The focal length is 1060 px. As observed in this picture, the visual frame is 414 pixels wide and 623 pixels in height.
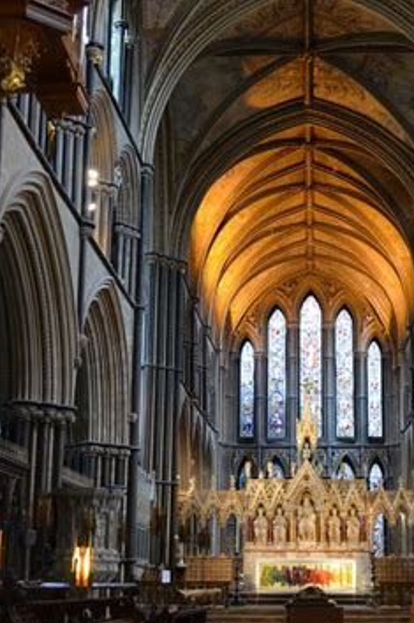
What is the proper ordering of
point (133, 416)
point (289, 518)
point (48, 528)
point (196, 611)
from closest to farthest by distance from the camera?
point (196, 611) → point (48, 528) → point (133, 416) → point (289, 518)

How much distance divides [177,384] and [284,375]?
788 inches

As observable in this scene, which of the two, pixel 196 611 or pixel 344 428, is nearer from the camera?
pixel 196 611

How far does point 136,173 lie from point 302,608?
1876 centimetres

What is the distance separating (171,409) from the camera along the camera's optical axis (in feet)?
99.6

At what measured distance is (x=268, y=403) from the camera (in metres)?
50.0

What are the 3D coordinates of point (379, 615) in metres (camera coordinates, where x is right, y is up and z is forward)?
(3.91, -6.90, 23.59)

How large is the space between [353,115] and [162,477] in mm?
12549

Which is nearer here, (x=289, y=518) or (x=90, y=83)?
(x=90, y=83)

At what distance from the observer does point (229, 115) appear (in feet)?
106

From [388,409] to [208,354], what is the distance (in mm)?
10016

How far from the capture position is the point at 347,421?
163 ft

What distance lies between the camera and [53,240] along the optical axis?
18.0 meters

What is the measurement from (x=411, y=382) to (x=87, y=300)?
24531mm

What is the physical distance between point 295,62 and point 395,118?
3372mm

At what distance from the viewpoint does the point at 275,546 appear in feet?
95.3

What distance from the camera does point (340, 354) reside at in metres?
50.6

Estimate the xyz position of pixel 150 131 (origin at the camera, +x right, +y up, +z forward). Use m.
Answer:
(-1.36, 4.40, 26.20)

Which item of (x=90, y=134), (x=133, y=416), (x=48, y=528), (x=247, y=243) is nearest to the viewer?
(x=48, y=528)

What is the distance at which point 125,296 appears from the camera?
24.8 m

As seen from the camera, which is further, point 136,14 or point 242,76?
point 242,76

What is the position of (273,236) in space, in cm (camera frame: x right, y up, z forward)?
(287, 320, 4536)

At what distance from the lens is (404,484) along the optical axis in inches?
1636
